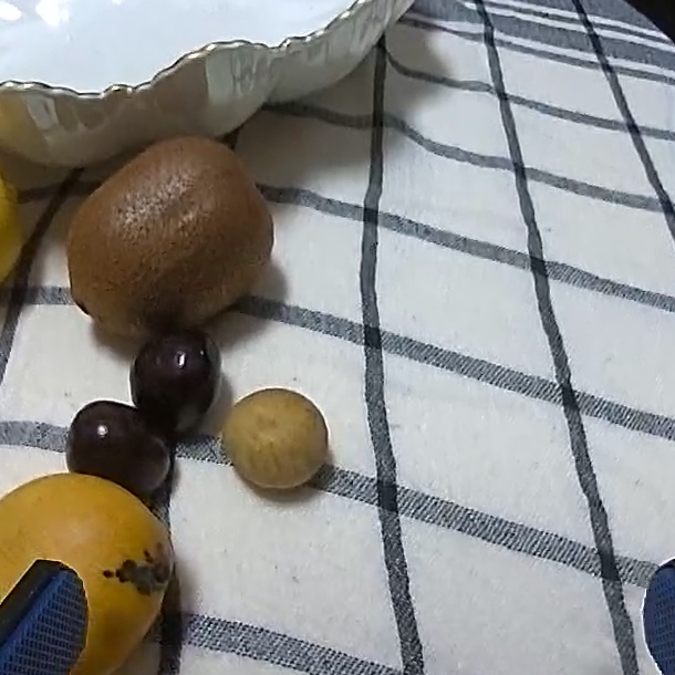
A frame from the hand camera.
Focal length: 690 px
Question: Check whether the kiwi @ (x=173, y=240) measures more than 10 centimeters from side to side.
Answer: No

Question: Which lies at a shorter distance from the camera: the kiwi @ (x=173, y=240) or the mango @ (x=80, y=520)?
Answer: The mango

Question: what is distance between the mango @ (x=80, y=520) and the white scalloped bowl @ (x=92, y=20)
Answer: 29.4 centimeters

